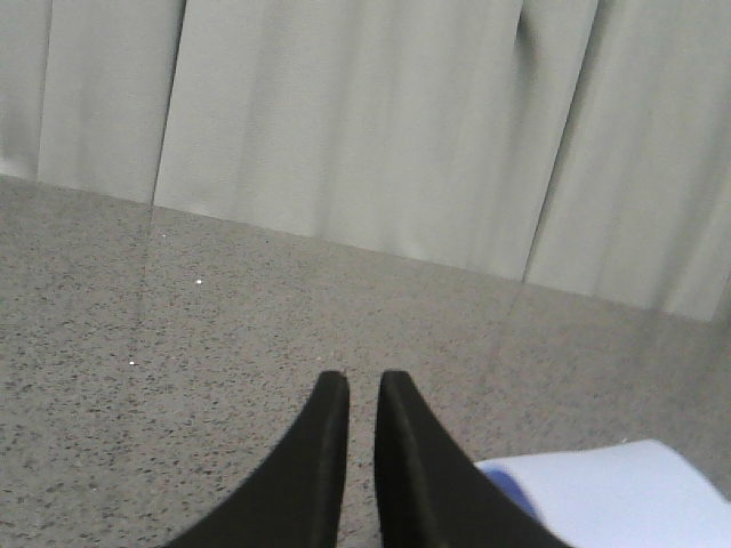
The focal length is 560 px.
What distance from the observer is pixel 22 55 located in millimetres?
536

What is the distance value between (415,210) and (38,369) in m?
0.423

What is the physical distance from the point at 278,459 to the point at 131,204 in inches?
22.27

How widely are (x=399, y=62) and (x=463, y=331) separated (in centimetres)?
29.9

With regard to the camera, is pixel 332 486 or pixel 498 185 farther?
pixel 498 185

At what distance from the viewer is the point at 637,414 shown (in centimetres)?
41.2

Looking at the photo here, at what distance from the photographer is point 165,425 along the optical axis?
0.905ft

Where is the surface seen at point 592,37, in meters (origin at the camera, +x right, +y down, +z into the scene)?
(0.239, -0.227, 0.601)

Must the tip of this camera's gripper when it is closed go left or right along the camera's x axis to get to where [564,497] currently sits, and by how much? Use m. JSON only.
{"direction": "right", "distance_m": 0.077}

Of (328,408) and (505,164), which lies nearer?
(328,408)

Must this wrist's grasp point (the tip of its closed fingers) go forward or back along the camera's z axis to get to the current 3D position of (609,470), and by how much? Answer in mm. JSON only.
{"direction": "forward", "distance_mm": 125}

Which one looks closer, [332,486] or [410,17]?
[332,486]

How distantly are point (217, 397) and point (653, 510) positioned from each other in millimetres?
212

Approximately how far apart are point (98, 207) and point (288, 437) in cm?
53.9

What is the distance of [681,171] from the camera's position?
67.9 centimetres

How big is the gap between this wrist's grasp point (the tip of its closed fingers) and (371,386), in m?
0.247

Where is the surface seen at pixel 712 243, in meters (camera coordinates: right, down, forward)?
(0.413, -0.009, 0.678)

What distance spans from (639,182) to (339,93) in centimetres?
37.7

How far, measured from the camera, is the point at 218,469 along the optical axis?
25.6 centimetres

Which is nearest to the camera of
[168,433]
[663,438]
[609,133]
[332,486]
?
[332,486]

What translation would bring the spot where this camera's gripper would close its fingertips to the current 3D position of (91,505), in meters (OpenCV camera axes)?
(-0.106, 0.066, 0.105)

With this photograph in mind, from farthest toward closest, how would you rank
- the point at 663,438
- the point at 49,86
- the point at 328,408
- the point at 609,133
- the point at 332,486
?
the point at 609,133 → the point at 49,86 → the point at 663,438 → the point at 328,408 → the point at 332,486

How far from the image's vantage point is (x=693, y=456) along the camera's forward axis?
1.227 feet

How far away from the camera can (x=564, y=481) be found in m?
0.230

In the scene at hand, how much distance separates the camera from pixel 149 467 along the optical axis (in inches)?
9.74

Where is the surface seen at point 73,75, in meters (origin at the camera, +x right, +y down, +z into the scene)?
(-0.280, -0.168, 0.544)

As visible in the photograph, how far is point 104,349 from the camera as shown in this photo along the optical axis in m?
0.325
